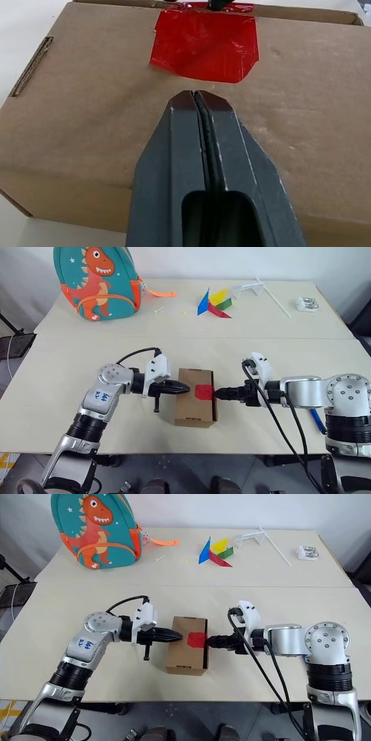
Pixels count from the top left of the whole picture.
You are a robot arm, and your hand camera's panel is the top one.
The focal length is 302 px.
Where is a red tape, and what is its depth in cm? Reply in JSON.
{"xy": [206, 45], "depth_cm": 12.6}
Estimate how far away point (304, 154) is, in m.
0.092
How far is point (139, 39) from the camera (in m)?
0.131
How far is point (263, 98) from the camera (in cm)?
10.7
